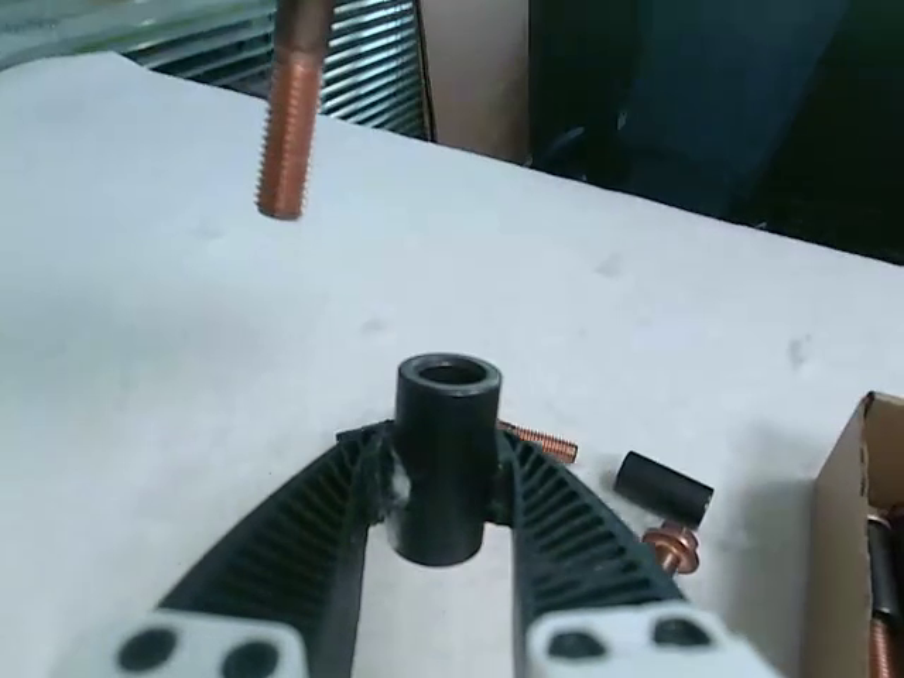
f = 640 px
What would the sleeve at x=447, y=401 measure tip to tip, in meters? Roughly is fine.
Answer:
0.04 m
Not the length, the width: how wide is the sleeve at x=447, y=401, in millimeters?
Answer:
20 mm
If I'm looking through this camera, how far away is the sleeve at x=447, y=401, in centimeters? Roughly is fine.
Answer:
12 cm
